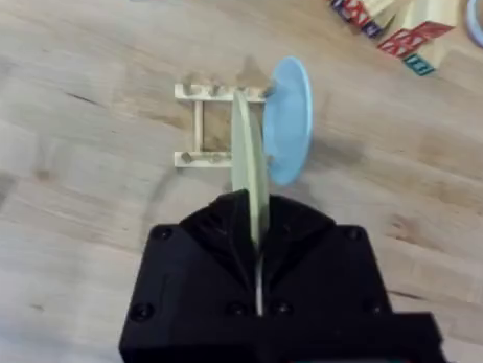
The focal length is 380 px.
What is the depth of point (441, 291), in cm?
44.1
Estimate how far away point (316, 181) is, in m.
0.418
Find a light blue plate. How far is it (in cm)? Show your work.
Pixel: (288, 109)
Edges: (288, 58), (288, 183)
Size in pixels = 183 - 58 = 125 px
Actual size: about 10.6 cm
Distance = focal length * actual size / size in pixels = 380 * 10.6 / 125 = 32.2 cm
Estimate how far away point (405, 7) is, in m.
0.383
